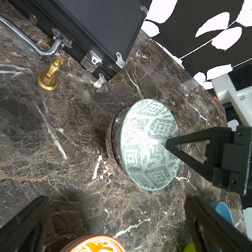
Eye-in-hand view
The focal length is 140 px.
How far should the end effector advance along its axis to be level with the small gold chess knight at (49, 75)?
(1) 2.8 inches
(2) 1.6 inches
(3) 8.6 inches
(4) 5.0 inches
4
Estimate the sideways and vertical offset of the small gold chess knight at (49, 75) from the gripper's line of sight.
(1) 3.4 inches to the left and 2.2 inches down
(2) 3.4 inches to the right and 2.2 inches up
(3) 3.4 inches to the left and 2.2 inches up
(4) 3.4 inches to the right and 2.2 inches down
3
